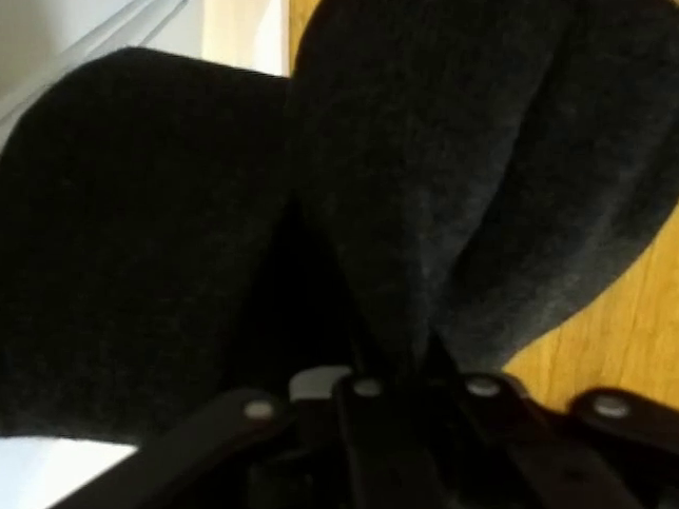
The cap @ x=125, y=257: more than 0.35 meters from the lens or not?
no
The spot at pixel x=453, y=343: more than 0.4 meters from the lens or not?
no
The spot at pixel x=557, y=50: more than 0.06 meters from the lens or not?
yes
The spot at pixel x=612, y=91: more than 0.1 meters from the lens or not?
yes
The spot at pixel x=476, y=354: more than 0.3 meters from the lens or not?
no
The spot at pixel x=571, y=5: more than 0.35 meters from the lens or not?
no
